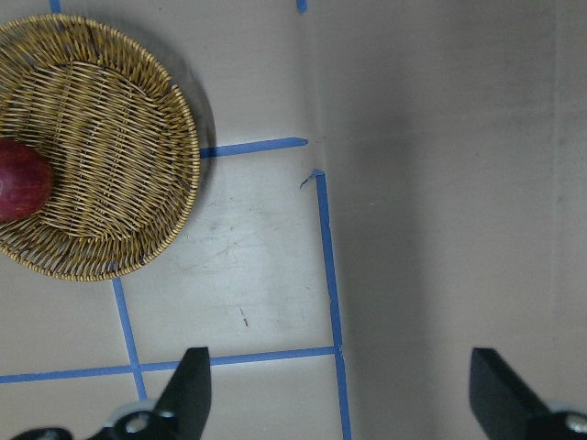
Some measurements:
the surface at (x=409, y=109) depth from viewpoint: 0.42 m
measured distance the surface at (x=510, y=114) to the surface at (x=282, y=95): 0.22 m
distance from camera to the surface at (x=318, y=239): 0.45 m
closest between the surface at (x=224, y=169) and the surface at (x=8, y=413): the surface at (x=224, y=169)
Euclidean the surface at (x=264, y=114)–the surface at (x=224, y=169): 0.07 m
